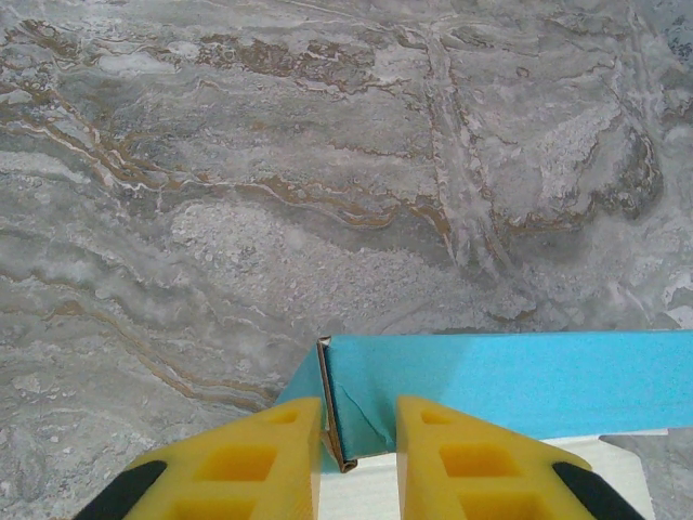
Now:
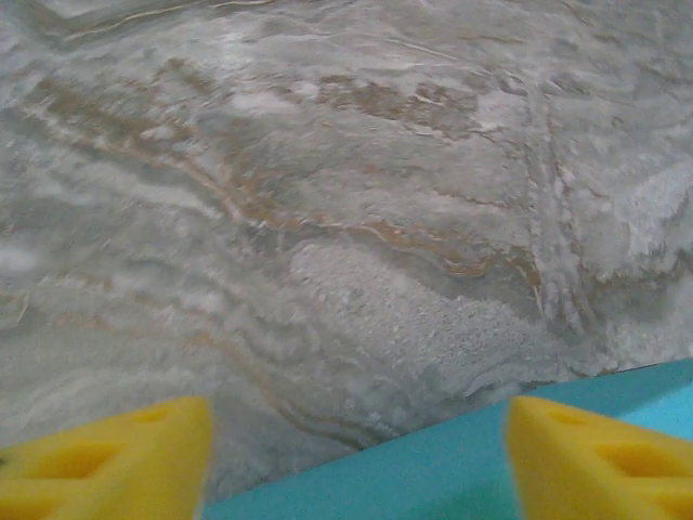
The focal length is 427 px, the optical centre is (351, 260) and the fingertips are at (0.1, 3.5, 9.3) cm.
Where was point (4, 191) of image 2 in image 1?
out of view
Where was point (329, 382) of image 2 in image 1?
[220, 345]
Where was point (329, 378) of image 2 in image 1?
[220, 340]
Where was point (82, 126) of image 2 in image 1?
out of view
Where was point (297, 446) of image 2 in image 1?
[185, 414]
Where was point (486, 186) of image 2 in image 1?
[387, 138]
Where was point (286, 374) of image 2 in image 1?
[170, 340]
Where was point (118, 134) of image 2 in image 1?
out of view
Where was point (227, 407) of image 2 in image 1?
[103, 379]
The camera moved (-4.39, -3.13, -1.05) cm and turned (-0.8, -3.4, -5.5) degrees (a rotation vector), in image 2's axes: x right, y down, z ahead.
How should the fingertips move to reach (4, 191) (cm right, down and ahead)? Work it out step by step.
In image 1: out of view, so can't triangulate
Depth by eye: about 20.1 cm
Right of the camera: about -16.6 cm
Down from the camera: about -3.3 cm
From the fingertips = (right, down, depth) - fingertips = (-16.6, -3.3, 20.1) - (0.1, 3.5, 9.3) = (-16.7, -6.8, 10.8) cm
Between the fingers? no
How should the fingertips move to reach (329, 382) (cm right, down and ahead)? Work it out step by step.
In image 1: (220, 345)
Lens distortion: small
With the camera's turn undone = (220, 345) rotated by (0.8, 3.4, 5.5) degrees = (240, 326)
Shift in x = 240 - 329 = -89 px
Pixels from centre = 240 - 351 = -111 px
Depth = (focal length * move right - pixels from centre * move ahead) / shift = (427 * (-4.39) - (-111) * (-1.05)) / (-89) = (-1874.53 - 116.55) / (-89) = -1991.08 / (-89) = 22.4 cm
Right of the camera = (x - centre x) * depth / focal length = (329 - 351) * 22.4 / 427 = -1.2 cm
Down from the camera = (y - centre y) * depth / focal length = (382 - 260) * 22.4 / 427 = 6.4 cm
From the fingertips = (right, down, depth) - fingertips = (-1.2, 6.4, 22.4) - (0.1, 3.5, 9.3) = (-1.3, 2.9, 13.1) cm
Between the fingers? no
